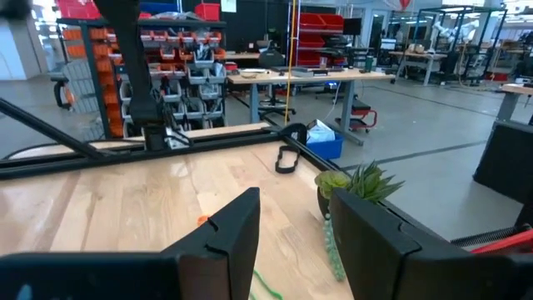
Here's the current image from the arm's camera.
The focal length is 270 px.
(1) Please say distance from gripper finger tip until the plant @ (358,185). (in inches)
Solution: roughly 13.5 inches
